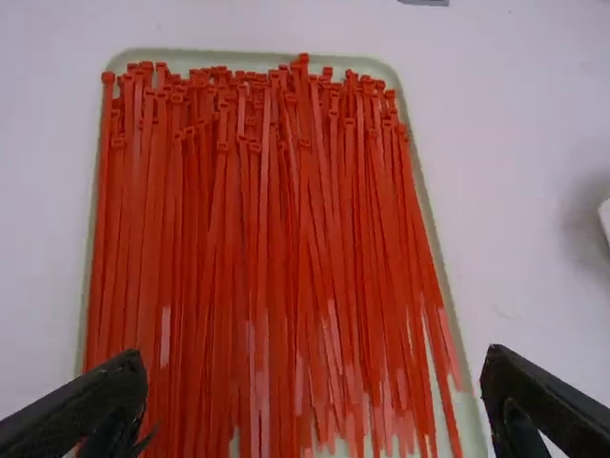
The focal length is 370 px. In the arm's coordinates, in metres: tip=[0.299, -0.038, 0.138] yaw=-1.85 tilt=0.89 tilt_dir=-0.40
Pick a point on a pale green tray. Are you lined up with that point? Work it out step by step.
Pale green tray: pixel (190, 55)
Where the gripper would land, going straight down: (278, 388)
Offset right in the picture ≈ -0.090 m
Offset up in the picture ≈ 0.273 m
Picture right, in the arm's axes = (cos(yaw), sin(yaw)) = (cos(-1.85), sin(-1.85)) = (-0.276, -0.961)
Picture up, in the arm's axes = (-sin(yaw), cos(yaw)) = (0.961, -0.276)
Move = offset right × picture right + offset up × picture up = -0.090 × (-0.276, -0.961) + 0.273 × (0.961, -0.276) = (0.287, 0.011) m
Target = tip + move = (0.299, -0.038) + (0.287, 0.011) = (0.586, -0.027) m
Length of the move = √(0.287² + 0.011²) = 0.287 m
Lined up (within 0.02 m)? 0.287 ≥ 0.02, so no
